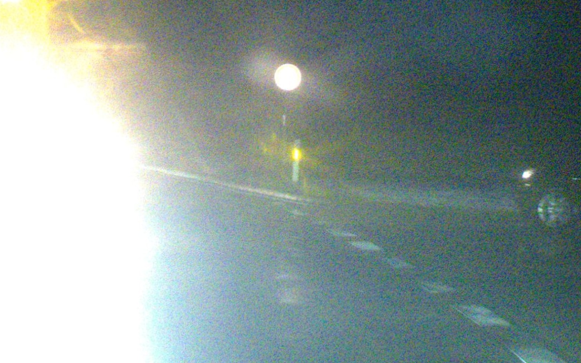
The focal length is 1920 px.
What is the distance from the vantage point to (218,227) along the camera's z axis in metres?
44.9

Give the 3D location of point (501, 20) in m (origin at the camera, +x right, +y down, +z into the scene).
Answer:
(8.33, -6.30, 75.50)

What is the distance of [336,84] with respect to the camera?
148 ft

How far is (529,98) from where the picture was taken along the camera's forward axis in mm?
57409

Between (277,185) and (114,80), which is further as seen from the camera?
(114,80)

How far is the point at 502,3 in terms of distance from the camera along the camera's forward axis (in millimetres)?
75426

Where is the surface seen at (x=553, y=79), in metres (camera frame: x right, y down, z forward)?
(7.94, -3.06, 57.69)

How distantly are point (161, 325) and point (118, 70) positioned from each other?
55.1 meters

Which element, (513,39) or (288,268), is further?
(513,39)

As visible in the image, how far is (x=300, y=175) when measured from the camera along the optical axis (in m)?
44.9

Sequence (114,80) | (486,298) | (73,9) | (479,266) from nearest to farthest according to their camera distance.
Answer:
(486,298) → (479,266) → (114,80) → (73,9)

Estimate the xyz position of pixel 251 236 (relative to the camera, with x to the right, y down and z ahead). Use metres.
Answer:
(-0.91, 1.29, 44.96)

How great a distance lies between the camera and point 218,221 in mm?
44964

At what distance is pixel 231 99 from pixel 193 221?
9.75 ft

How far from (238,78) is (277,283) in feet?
16.0

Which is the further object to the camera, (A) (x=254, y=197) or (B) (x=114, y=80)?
(B) (x=114, y=80)

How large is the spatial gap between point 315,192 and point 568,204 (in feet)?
59.2

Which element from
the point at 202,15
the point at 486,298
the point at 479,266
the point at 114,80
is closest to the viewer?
the point at 486,298

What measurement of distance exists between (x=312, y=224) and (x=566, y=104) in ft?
48.0

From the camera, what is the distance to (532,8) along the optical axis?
246 feet

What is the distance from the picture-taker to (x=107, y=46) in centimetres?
7100

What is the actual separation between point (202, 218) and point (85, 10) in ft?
100

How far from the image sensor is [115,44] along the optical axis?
71122 mm
